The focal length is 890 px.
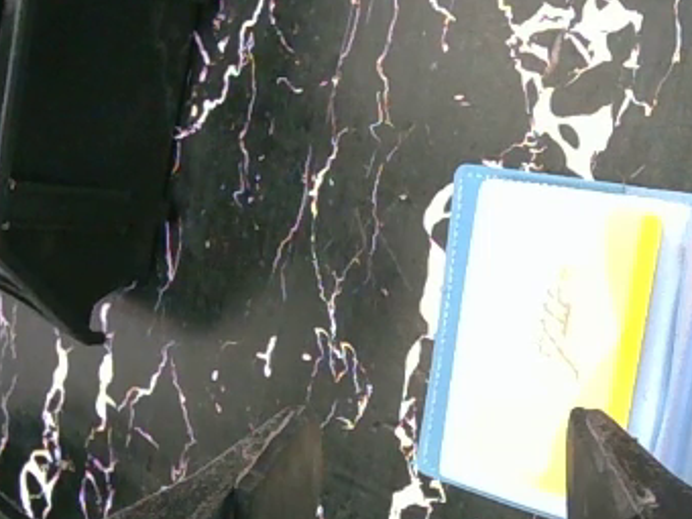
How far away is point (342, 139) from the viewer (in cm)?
32.5

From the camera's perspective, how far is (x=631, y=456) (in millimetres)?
109

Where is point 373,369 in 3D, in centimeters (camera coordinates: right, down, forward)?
(1.1, 3.9, 31.4)

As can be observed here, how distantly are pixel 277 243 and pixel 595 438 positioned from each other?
0.779 ft

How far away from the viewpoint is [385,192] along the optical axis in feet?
1.02

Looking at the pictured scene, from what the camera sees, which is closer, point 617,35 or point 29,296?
point 617,35

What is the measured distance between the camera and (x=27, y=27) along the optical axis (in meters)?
0.31

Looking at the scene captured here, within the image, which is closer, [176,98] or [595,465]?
[595,465]

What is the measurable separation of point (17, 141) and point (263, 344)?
110 millimetres

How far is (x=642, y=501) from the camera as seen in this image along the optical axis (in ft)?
0.30

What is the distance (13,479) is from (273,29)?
267 mm

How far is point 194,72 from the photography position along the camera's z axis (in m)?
0.38

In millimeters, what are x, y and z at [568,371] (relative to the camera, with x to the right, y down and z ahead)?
(64, 32, 247)

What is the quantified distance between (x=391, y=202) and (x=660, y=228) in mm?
105

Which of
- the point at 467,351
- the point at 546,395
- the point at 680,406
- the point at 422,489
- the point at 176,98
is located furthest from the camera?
the point at 176,98

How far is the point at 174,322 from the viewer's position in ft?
1.26

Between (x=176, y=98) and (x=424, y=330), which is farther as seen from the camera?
(x=176, y=98)

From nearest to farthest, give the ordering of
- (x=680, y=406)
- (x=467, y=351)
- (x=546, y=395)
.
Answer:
1. (x=680, y=406)
2. (x=546, y=395)
3. (x=467, y=351)

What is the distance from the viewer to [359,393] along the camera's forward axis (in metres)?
0.32

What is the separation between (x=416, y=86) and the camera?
0.30 metres

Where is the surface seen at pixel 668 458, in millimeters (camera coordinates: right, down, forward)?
(89, 55, 230)

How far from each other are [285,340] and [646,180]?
153mm

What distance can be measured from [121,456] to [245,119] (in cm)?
16.2
